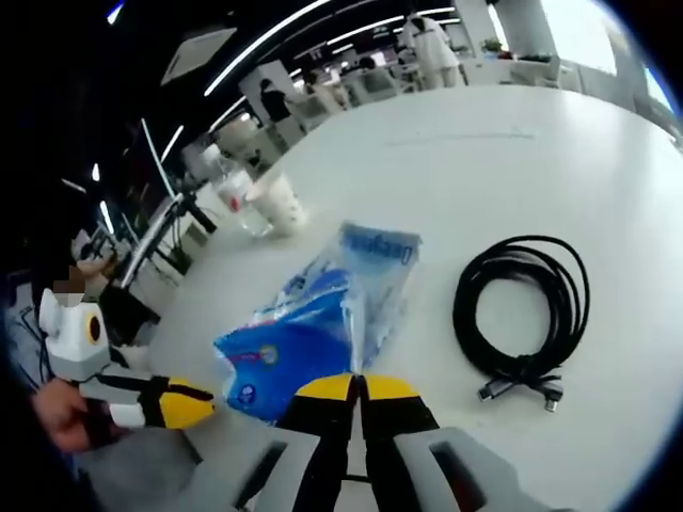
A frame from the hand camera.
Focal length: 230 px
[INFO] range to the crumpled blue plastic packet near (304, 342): 14.3 centimeters
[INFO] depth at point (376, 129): 49.8 centimeters
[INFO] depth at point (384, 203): 27.4 centimeters
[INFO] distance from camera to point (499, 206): 19.3 centimeters
